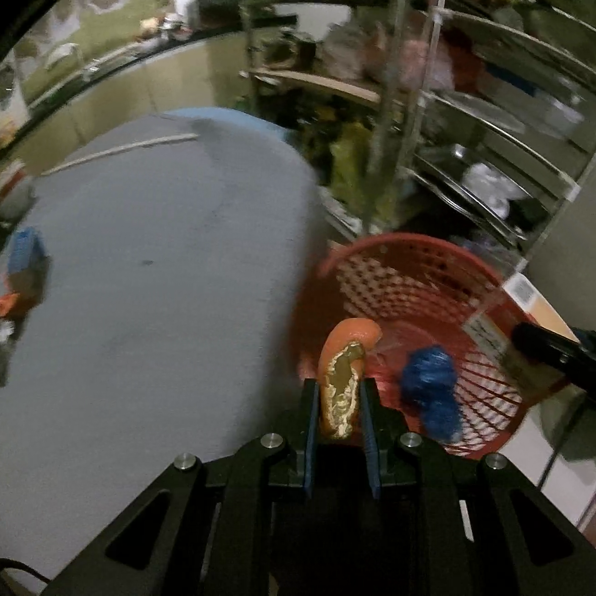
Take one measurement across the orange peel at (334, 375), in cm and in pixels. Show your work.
Real size ≈ 2.0 cm
Edges: (316, 371), (360, 382)
Size in the image = √((360 - 316)² + (382 - 371)²) = 45 px
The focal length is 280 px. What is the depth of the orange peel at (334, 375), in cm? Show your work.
Distance = focal length · real size / size in the image = 280 · 2.0 / 45 = 12.4 cm
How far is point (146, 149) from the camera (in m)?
0.313
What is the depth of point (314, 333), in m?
0.255
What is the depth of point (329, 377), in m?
0.118
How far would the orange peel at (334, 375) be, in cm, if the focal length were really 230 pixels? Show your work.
Distance = focal length · real size / size in the image = 230 · 2.0 / 45 = 10.2 cm
